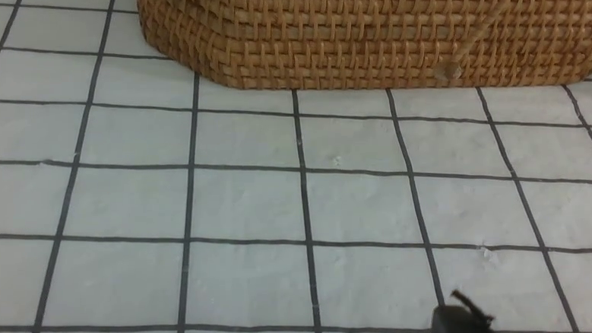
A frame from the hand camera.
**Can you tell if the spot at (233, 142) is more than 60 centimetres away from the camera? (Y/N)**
N

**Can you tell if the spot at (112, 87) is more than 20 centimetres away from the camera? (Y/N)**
Y

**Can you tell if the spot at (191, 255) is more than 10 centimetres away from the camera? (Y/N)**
Y

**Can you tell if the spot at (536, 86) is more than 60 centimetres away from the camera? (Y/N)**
N

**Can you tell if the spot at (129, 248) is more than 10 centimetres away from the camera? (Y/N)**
Y

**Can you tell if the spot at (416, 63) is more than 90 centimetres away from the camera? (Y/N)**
N

